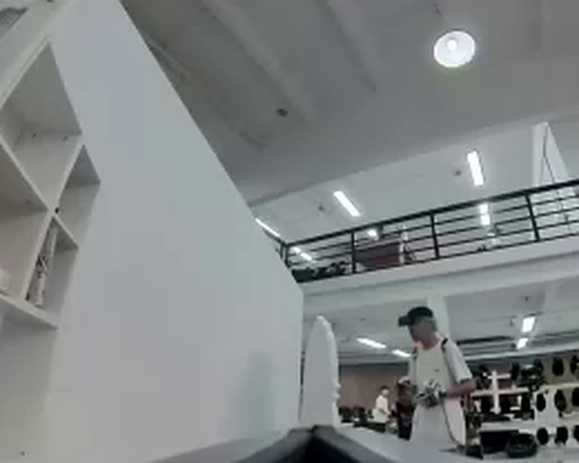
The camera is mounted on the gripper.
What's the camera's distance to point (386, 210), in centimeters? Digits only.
709.2
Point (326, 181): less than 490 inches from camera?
yep
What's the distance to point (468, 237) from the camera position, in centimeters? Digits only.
444.0
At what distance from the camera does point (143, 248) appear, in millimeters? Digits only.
1555
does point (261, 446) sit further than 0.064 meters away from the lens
yep
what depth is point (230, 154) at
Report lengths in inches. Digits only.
263.7
